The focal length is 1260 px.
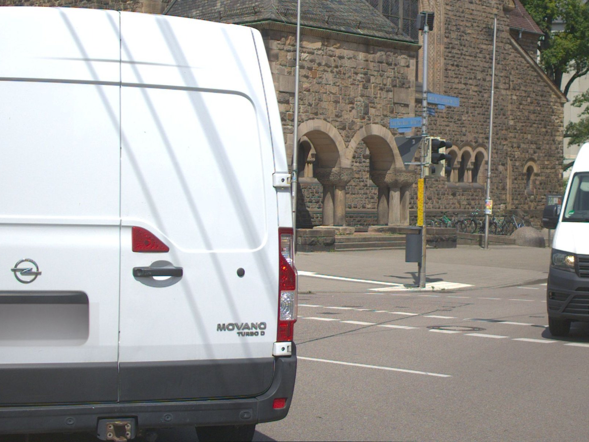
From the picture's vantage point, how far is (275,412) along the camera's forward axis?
21.2ft

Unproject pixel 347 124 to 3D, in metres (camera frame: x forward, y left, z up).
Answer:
(39.44, -1.66, 3.00)

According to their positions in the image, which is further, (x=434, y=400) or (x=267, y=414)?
(x=434, y=400)

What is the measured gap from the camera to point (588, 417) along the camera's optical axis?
9.37m

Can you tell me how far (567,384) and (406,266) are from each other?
20.1 m

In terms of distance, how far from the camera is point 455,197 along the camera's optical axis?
55355 millimetres

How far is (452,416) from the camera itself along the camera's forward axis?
9327mm

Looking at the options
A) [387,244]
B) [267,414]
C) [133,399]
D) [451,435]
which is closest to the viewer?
[133,399]

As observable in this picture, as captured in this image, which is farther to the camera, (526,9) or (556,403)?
(526,9)

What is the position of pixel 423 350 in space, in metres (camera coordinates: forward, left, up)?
(13.75, -1.40, -1.40)

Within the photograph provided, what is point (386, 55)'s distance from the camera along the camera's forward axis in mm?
40852

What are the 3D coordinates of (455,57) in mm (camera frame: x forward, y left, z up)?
(55113, -7052, 7089)

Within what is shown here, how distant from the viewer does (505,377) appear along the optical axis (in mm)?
11499

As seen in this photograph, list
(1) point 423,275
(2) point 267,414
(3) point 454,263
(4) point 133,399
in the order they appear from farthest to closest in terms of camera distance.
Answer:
(3) point 454,263
(1) point 423,275
(2) point 267,414
(4) point 133,399

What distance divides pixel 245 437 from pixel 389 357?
601 centimetres

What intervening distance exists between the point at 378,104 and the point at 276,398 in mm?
34469

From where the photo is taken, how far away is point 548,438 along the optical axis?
28.1ft

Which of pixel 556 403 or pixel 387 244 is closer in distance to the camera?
pixel 556 403

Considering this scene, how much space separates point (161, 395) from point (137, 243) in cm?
76

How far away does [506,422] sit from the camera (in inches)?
361

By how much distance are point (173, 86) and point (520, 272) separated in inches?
959

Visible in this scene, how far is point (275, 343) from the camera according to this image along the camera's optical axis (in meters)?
6.57

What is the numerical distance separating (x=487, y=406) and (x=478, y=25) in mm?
48064
